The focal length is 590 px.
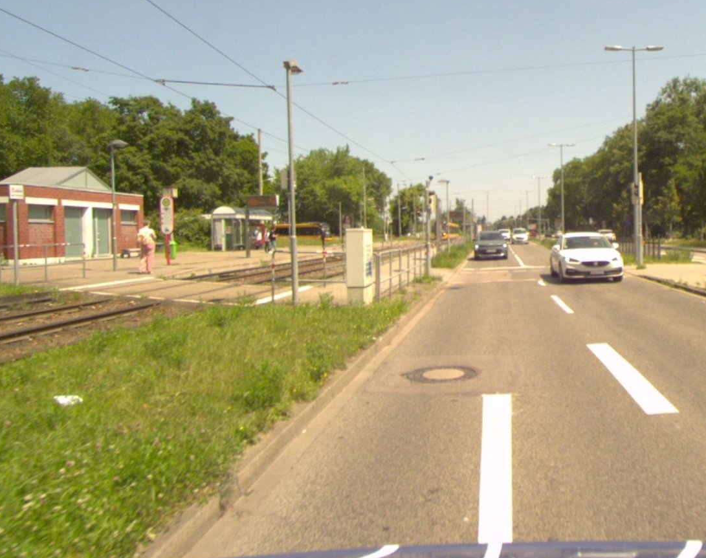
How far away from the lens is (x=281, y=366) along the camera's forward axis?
6591 mm

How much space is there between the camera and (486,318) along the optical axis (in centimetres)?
992

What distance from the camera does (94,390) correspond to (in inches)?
228

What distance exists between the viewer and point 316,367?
19.5ft

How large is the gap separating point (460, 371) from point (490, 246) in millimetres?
24221

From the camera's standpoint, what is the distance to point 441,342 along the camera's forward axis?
29.7ft

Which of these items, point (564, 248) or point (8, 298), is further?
point (564, 248)

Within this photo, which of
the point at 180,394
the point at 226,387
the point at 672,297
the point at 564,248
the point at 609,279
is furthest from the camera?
the point at 564,248

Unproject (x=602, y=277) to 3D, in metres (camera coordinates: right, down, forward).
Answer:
(7.14, -0.01, 15.57)

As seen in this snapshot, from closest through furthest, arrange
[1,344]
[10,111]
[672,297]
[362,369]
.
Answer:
[362,369] < [1,344] < [672,297] < [10,111]

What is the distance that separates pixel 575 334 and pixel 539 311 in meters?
2.55

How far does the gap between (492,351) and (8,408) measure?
525 cm

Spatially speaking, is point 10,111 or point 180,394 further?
point 10,111

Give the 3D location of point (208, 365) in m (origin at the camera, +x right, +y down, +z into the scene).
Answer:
(-1.30, 0.83, 6.37)

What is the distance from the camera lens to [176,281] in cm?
1786

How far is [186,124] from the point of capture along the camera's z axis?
6368 centimetres

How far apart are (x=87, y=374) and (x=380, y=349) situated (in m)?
3.31

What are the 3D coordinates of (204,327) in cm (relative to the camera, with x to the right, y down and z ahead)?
(-181, 63, 866)

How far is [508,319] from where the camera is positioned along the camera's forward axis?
10694mm

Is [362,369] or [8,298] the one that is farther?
[8,298]

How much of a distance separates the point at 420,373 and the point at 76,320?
8.44 m

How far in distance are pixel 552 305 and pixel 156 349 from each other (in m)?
6.82

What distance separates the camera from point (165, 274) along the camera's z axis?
21.8 m
